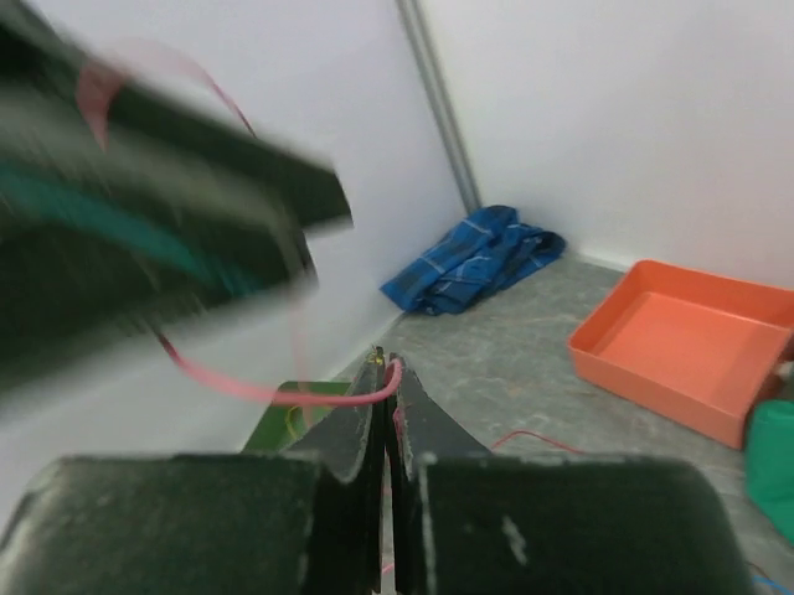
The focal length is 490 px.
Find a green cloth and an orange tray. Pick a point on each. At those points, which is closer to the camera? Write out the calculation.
Green cloth: pixel (771, 440), depth ≈ 41.4 cm
Orange tray: pixel (690, 343), depth ≈ 59.3 cm
Comparison: 41.4 < 59.3
Closer: green cloth
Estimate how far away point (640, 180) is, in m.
0.65
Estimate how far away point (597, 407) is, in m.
0.58
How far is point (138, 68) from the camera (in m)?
0.57
